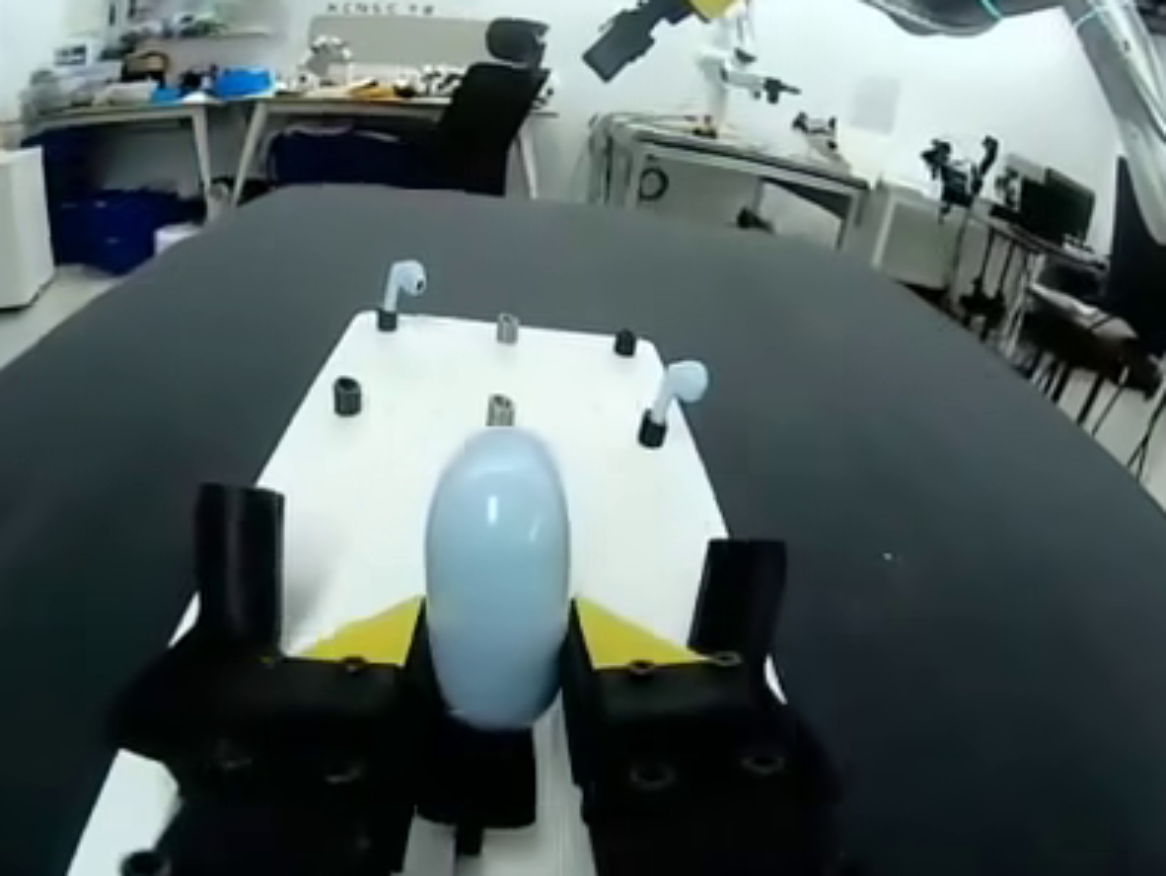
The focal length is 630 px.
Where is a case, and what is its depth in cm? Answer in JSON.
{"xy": [498, 563], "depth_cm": 9.2}
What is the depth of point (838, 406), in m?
0.306
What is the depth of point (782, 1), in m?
2.488
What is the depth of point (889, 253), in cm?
313.6
